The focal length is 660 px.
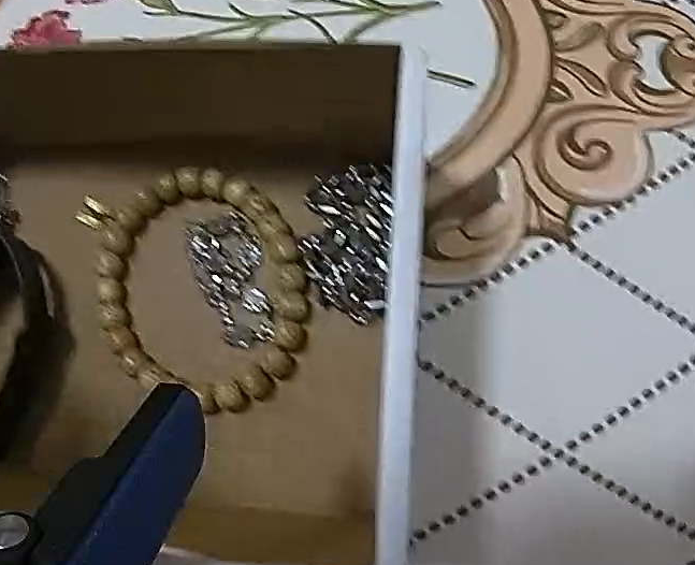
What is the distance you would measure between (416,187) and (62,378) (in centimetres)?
14.5

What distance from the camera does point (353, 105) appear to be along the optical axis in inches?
7.02

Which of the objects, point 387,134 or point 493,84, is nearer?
point 387,134

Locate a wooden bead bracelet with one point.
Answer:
(118, 273)

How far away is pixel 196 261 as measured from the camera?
0.215m

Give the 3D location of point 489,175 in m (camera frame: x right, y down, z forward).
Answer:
(0.046, -0.035, 0.213)

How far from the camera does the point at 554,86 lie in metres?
0.217

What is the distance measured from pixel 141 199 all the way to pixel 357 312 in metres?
0.083

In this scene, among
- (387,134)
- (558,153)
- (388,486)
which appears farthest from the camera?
(558,153)

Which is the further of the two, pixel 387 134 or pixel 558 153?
pixel 558 153

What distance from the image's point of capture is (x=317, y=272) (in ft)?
0.680

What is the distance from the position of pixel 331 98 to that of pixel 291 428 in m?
0.099

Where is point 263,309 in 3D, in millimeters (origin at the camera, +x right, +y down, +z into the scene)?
(-27, 9, 209)

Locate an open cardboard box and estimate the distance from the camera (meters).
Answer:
(403, 294), 0.136 meters

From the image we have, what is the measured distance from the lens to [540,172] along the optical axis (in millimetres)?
211

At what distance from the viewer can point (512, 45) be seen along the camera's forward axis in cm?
22.2

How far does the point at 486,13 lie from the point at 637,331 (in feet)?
0.416

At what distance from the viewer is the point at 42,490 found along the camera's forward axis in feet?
0.581

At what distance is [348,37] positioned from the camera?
9.04 inches
